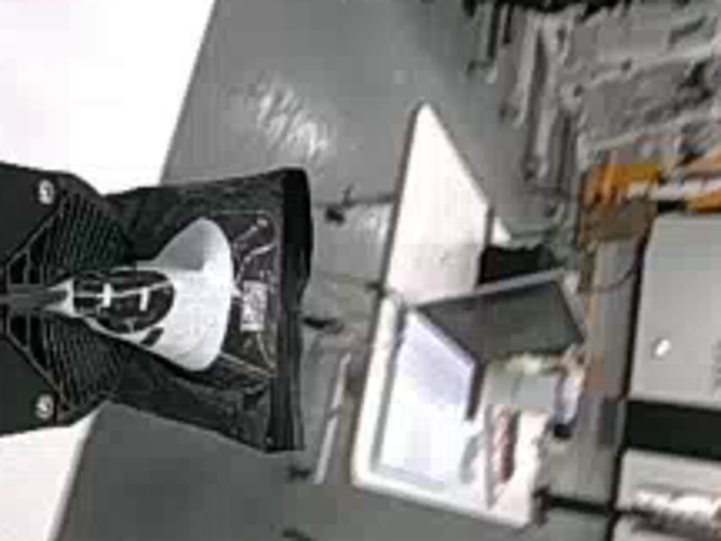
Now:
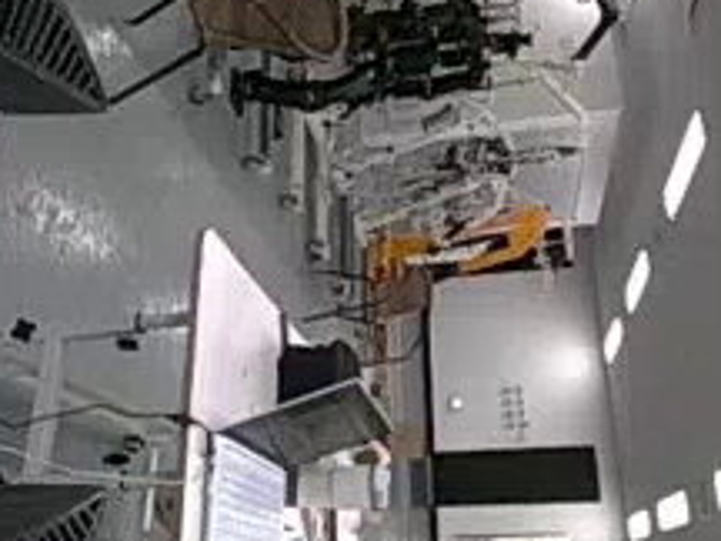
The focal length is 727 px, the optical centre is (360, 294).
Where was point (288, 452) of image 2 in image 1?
[479, 346]
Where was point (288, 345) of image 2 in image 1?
[491, 243]
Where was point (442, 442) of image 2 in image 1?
[640, 386]
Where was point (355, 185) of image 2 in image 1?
[583, 102]
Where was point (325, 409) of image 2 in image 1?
[522, 305]
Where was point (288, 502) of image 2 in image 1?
[472, 397]
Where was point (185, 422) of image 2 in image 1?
[381, 293]
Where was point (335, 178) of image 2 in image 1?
[562, 93]
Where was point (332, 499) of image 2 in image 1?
[516, 400]
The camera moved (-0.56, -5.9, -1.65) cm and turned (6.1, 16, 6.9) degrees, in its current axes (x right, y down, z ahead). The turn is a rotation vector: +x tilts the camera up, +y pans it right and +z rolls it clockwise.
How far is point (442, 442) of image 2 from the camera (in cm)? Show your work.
Match in image 1: (640, 386)
Lens distortion: small
Corrected for the turn = (640, 386) rotated by (-6.1, -16, -6.9) degrees = (440, 436)
Disparity in y = 436 − 442 = -6 px, too small to triangulate
Depth ≈ 861.3 cm
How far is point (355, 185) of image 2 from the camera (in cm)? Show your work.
Match in image 1: (583, 102)
Lens distortion: small
Corrected for the turn = (583, 102) rotated by (-6.1, -16, -6.9) degrees = (353, 177)
Disparity in y = 177 − 185 = -8 px, too small to triangulate
Depth ≈ 549.3 cm
